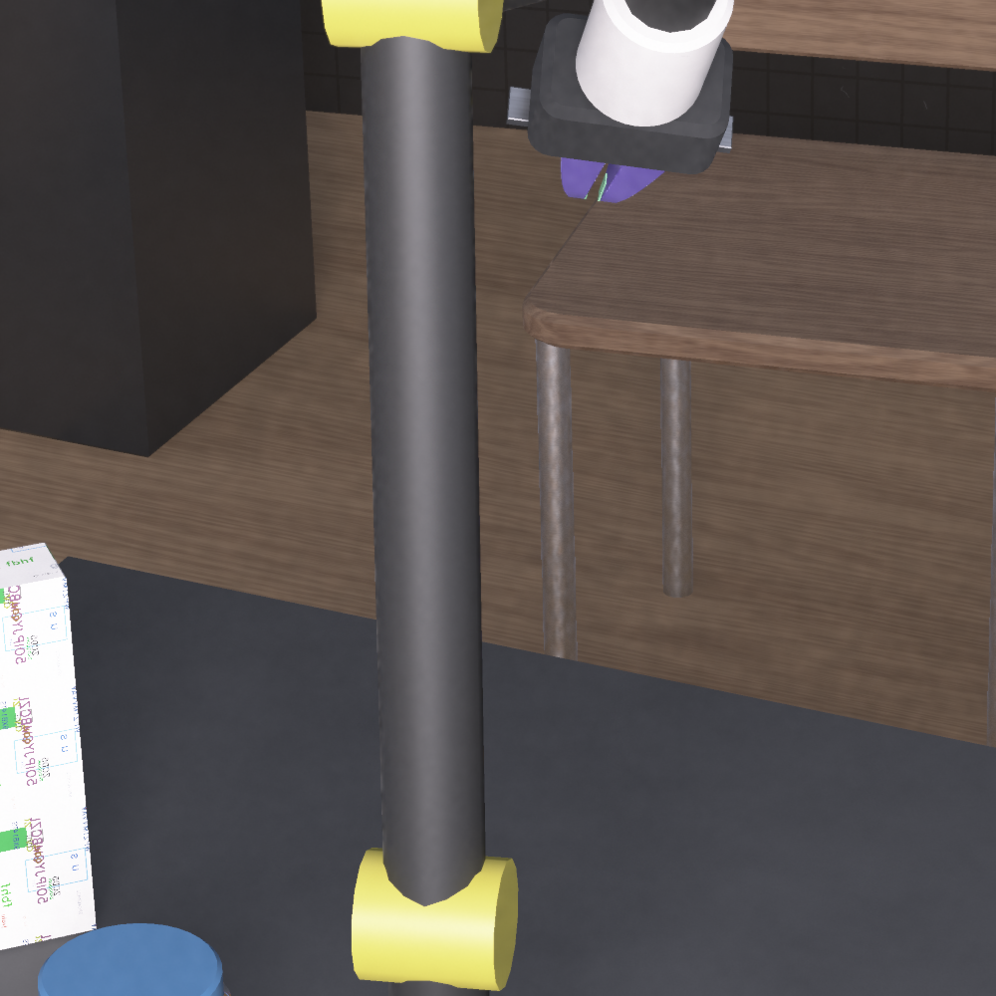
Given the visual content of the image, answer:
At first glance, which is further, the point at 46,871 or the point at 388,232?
the point at 46,871

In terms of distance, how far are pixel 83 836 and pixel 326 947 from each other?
12.6 centimetres

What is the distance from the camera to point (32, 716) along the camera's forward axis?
194.4 cm

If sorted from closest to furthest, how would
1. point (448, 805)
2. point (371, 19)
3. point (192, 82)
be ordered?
1. point (371, 19)
2. point (448, 805)
3. point (192, 82)

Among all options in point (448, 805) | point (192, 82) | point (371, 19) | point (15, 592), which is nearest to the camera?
point (371, 19)

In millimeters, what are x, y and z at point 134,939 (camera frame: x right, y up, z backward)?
(-154, -188, -1786)

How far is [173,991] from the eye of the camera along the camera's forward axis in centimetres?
175.0

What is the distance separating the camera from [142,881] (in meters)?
2.044

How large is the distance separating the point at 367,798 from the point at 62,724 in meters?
0.212

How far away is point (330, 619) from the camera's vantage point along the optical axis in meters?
2.277

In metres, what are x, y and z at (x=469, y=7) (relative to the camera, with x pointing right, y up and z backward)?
(-0.010, 0.175, -1.501)

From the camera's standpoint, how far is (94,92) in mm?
4059

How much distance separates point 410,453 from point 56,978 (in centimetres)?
32.3

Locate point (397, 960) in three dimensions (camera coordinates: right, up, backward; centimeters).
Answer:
(-3.9, -18.2, -165.7)

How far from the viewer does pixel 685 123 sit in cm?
182.2

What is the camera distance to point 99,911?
6.630ft

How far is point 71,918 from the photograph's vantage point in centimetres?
199.8

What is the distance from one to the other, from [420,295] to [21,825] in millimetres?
510

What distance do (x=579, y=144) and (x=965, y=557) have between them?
2.194 metres

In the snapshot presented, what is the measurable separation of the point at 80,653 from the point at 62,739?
29.7cm

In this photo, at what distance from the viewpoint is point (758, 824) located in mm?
2075

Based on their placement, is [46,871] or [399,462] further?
[46,871]

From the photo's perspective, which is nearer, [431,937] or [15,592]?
[431,937]
